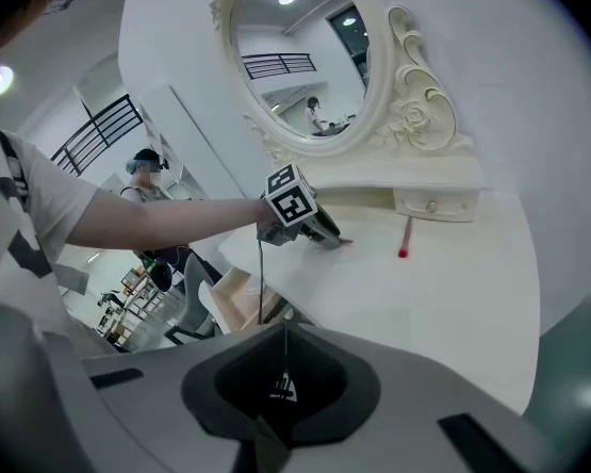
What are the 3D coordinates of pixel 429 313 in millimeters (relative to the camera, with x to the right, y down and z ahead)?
(186, 103, 172)

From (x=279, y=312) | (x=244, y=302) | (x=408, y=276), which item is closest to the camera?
(x=408, y=276)

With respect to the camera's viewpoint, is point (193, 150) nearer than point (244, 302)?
No

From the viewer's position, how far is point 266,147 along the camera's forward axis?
64.6 cm

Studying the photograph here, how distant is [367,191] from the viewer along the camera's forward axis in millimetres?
468

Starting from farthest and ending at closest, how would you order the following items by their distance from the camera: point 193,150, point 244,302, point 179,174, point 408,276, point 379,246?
point 179,174
point 193,150
point 244,302
point 379,246
point 408,276

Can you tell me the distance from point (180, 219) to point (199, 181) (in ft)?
3.480

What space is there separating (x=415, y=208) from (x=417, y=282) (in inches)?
6.61

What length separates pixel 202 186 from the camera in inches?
43.09

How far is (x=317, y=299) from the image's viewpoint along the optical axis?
0.280m

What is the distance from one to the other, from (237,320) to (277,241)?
0.358 m

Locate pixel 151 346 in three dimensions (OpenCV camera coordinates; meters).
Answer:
(-2.173, 1.649, 1.590)

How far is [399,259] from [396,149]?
277mm

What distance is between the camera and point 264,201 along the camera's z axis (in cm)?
30.8

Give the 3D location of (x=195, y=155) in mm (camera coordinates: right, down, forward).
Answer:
(-734, -617, 1013)

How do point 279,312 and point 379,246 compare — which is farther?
point 279,312

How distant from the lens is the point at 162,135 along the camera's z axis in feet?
2.780

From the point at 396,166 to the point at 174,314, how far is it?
118.01 inches

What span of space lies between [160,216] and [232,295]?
1.637 ft

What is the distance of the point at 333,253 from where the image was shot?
13.99 inches

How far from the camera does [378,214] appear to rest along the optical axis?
1.253ft

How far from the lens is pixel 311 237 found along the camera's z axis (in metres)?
0.331

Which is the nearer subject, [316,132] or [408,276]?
[408,276]
